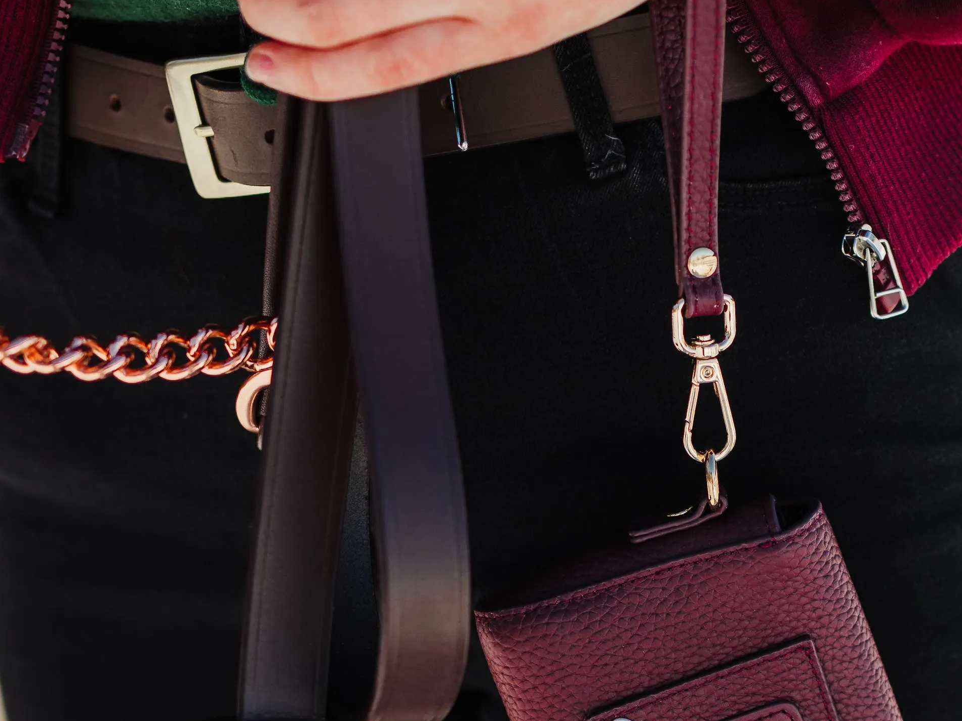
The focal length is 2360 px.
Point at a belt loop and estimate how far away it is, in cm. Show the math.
Pixel: (47, 156)
Endpoints: (41, 219), (63, 60)
Size in the image = sqrt((63 - 41)^2 + (219 - 60)^2) = 161 px
True size ≈ 5.5 cm
Distance = focal length * true size / size in the image = 2360 * 5.5 / 161 = 80.6 cm
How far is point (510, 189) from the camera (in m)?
0.757
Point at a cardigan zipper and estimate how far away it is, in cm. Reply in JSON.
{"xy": [856, 225], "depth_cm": 76.7}
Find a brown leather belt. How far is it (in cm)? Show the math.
Pixel: (448, 110)
Endpoints: (61, 117), (761, 83)
Size in the image = sqrt((761 - 61)^2 + (117 - 83)^2) = 701 px
True size ≈ 22.5 cm
Distance = focal length * true size / size in the image = 2360 * 22.5 / 701 = 75.7 cm
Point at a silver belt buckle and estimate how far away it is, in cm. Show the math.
Pixel: (199, 128)
Endpoints: (186, 58), (219, 198)
Size in the image = sqrt((219 - 186)^2 + (198 - 58)^2) = 144 px
True size ≈ 4.7 cm
Distance = focal length * true size / size in the image = 2360 * 4.7 / 144 = 77.0 cm
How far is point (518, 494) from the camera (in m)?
0.789
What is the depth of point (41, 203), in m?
0.810
